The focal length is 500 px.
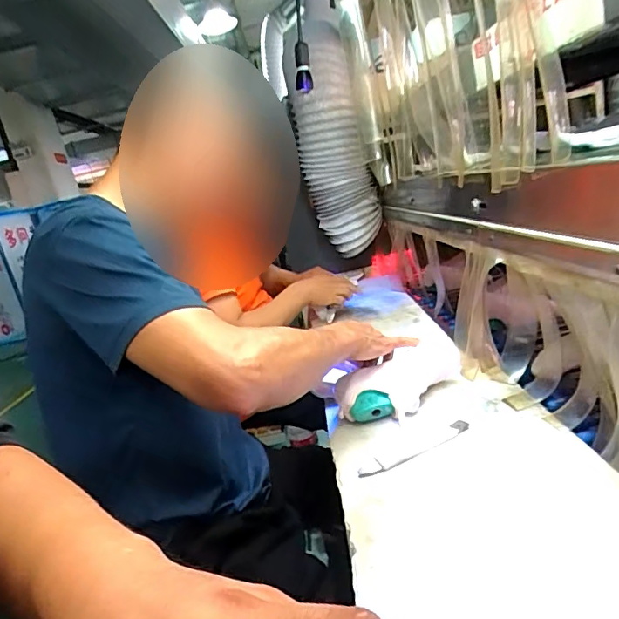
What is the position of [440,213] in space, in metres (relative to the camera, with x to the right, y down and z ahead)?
(0.274, -0.201, 1.043)

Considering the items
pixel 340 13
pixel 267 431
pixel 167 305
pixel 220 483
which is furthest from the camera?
pixel 267 431

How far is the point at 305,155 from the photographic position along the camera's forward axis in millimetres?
1634

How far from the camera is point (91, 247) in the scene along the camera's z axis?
575mm

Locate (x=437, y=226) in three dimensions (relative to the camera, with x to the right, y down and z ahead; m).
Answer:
(0.279, -0.182, 1.092)

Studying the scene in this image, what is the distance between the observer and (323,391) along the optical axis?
838 millimetres

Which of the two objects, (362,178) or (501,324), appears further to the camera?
(362,178)

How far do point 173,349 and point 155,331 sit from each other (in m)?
0.027

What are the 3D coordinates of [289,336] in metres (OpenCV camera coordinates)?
(-0.022, 0.031, 0.571)

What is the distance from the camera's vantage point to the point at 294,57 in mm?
1376

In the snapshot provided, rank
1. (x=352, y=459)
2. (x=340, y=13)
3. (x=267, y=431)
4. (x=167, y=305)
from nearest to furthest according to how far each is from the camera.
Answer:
(x=167, y=305) < (x=352, y=459) < (x=340, y=13) < (x=267, y=431)

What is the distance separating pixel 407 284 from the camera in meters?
1.737

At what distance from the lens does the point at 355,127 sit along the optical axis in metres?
1.536

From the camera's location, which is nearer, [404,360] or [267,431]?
[404,360]

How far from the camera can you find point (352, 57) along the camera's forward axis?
128.7cm

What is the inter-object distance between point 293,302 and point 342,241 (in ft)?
1.416

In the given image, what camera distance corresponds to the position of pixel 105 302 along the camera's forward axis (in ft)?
1.830

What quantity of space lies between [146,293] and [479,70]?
77.4cm

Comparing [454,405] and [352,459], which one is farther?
[454,405]

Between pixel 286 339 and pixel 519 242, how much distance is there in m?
0.364

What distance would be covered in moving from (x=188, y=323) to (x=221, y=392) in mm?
83

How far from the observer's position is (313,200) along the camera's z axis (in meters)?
1.696

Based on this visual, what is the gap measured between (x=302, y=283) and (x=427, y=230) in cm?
35.6
